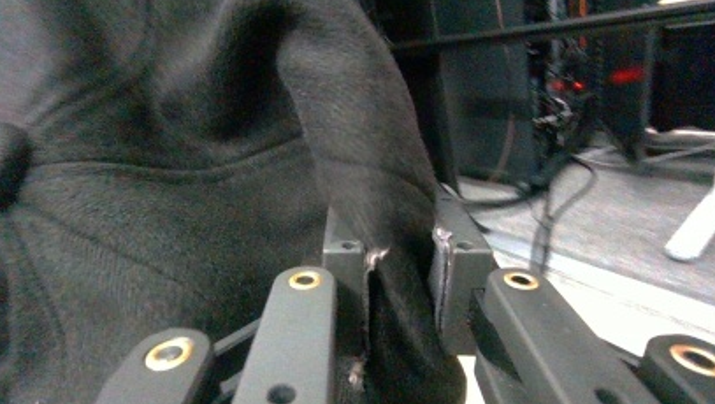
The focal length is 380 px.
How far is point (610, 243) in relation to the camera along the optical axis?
1374mm

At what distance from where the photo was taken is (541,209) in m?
1.64

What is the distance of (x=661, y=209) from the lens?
1441 mm

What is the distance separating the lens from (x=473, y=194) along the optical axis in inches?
74.19

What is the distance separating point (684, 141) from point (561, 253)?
924 mm

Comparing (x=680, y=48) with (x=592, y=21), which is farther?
(x=680, y=48)

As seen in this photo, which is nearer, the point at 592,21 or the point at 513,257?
the point at 592,21

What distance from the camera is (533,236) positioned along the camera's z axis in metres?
1.51

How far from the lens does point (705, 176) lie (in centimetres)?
152.8

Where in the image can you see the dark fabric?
[201, 171]

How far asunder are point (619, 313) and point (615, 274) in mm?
166

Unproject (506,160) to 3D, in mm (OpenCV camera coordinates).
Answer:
(698, -193, 1797)

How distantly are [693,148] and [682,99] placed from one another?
0.782ft

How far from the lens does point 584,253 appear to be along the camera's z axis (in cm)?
136.6

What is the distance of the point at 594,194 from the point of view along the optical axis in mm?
1632

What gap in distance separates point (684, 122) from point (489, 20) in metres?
1.06

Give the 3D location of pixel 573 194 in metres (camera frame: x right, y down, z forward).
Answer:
(0.941, -0.034, 1.671)
